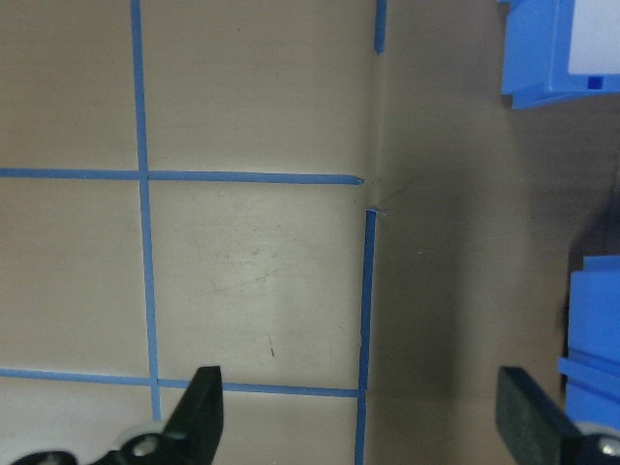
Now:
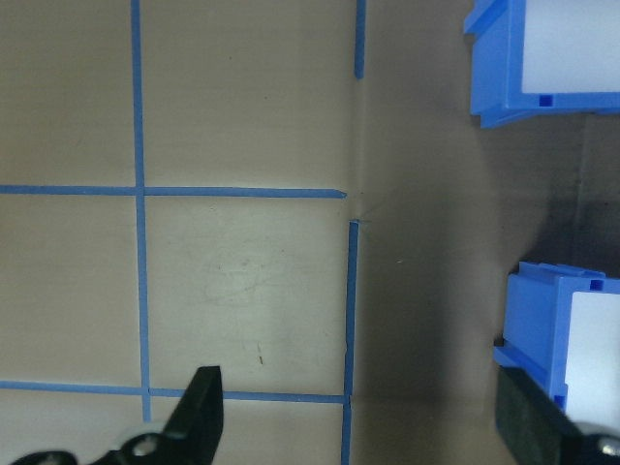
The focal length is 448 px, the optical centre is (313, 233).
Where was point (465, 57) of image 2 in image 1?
[498, 30]
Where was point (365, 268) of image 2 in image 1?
[383, 259]
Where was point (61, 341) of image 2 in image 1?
[66, 330]
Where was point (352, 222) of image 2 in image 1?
[369, 210]
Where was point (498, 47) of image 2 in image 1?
[540, 20]
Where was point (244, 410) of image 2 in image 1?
[254, 402]
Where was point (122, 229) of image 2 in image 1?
[126, 215]
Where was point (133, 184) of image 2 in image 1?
[136, 168]
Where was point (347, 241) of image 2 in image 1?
[363, 231]
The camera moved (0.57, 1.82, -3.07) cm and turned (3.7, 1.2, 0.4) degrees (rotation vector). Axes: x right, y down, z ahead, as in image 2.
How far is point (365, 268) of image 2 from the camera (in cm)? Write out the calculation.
Same point in image 1: (383, 259)
Lens distortion: small
With the camera's turn undone = (383, 259) rotated by (-3.7, -1.2, -0.4) degrees = (374, 288)
Shift in y = 288 - 268 = 20 px
Pixels from centre = 288 - 233 = 55 px
Depth = (focal length · move down - pixels from centre · move ahead) / shift = (448 · 1.82 - 55 · (-3.07)) / 20 = (815.36 - (-168.85)) / 20 = 984.21 / 20 = 49.2 cm
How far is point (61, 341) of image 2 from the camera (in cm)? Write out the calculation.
Same point in image 1: (66, 330)
Lens distortion: small
With the camera's turn undone = (66, 330) rotated by (-3.7, -1.2, -0.4) degrees = (50, 364)
Shift in y = 364 - 341 = 23 px
Pixels from centre = 364 - 233 = 131 px
Depth = (focal length · move down - pixels from centre · move ahead) / shift = (448 · 1.82 - 131 · (-3.07)) / 23 = (815.36 - (-402.17)) / 23 = 1217.53 / 23 = 52.9 cm
